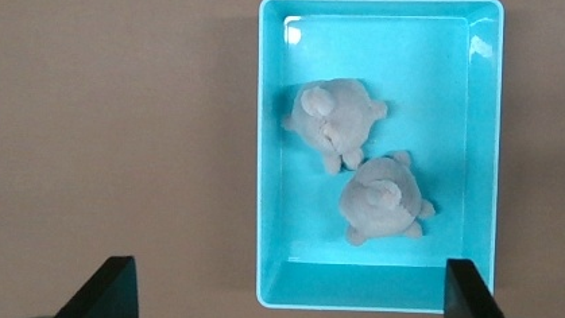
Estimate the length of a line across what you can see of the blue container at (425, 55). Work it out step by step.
Actual size ≈ 24.9 cm
Edge pixels: (258, 152), (498, 156)
Apparent size = sqrt((498 - 258)^2 + (156 - 152)^2) = 240 px
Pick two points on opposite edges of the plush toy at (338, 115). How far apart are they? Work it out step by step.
Actual size ≈ 8.6 cm
Edge pixels: (312, 146), (363, 88)
Apparent size = sqrt((363 - 312)^2 + (146 - 88)^2) = 77 px
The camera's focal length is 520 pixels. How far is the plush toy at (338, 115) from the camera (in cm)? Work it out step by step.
Depth = focal length * actual size / apparent size = 520 * 8.6 / 77 = 58.1 cm
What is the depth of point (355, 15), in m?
0.620
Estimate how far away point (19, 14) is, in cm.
63.9
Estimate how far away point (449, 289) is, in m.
0.145
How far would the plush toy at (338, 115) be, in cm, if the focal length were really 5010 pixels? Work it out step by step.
Depth = focal length * actual size / apparent size = 5010 * 8.6 / 77 = 559.6 cm
